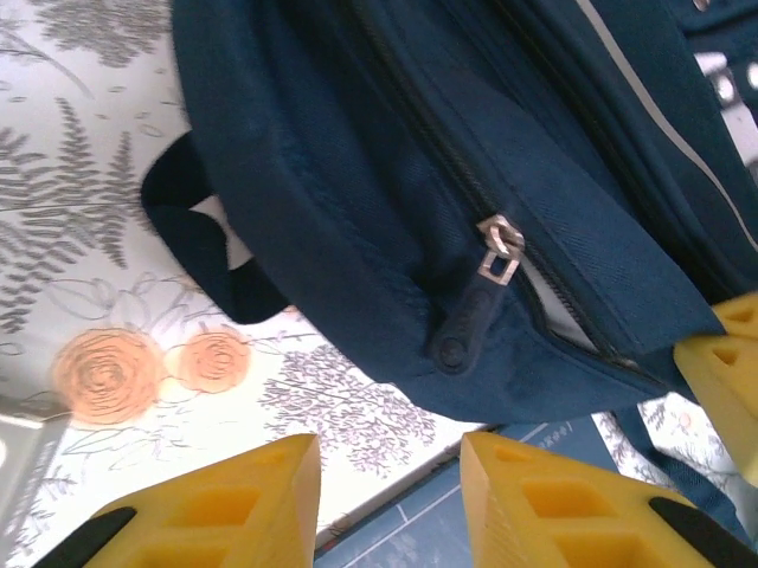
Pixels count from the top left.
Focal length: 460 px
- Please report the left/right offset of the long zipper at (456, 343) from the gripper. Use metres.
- 0.018 m to the right
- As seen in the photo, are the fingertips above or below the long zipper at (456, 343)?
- below
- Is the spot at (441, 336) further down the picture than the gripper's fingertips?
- no
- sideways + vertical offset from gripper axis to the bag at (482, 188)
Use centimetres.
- 2.4 cm to the right, 4.2 cm up
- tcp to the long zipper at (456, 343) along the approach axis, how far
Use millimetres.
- around 39 mm
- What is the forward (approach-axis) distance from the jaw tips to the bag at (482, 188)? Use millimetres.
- around 49 mm
